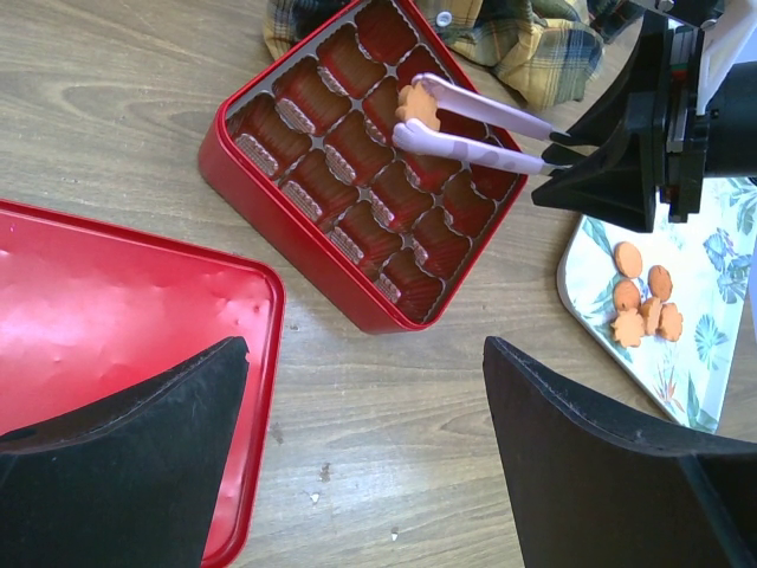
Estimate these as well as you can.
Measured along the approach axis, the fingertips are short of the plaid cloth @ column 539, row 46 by 35.7 cm.
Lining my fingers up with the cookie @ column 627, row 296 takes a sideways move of 27.1 cm to the right.
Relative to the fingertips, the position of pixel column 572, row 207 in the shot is higher.
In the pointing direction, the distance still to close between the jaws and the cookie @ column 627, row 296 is 23.0 cm.
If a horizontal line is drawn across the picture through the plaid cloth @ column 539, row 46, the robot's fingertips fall below it.
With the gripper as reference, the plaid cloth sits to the right.
